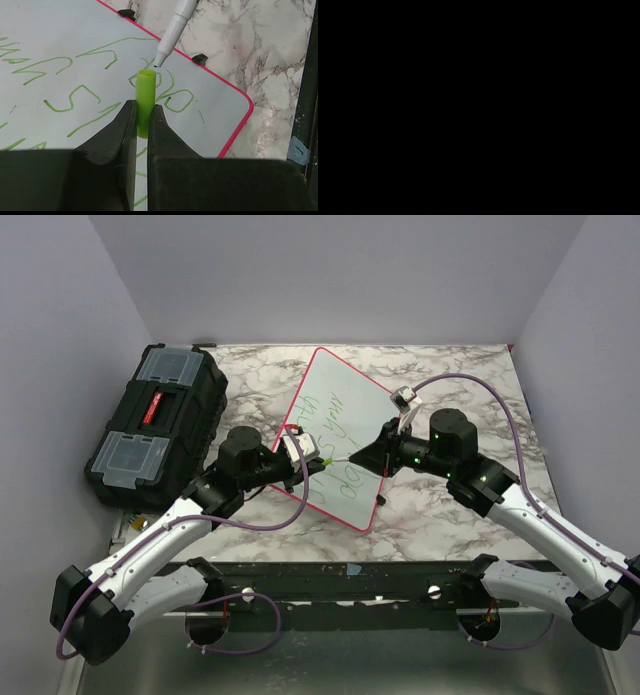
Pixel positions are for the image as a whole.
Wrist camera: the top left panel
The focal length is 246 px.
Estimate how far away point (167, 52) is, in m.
0.13
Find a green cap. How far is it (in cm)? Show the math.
Location: (146, 87)
Opposite edges: (145, 69), (145, 138)
Span in pixels = 138 - 69 = 69 px
True span ≈ 4.2 cm
Distance from the camera = focal length · true span / span in pixels = 246 · 4.2 / 69 = 15.0 cm
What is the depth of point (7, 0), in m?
0.37
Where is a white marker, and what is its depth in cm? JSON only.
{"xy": [175, 21], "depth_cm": 12.2}
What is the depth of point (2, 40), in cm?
30.3
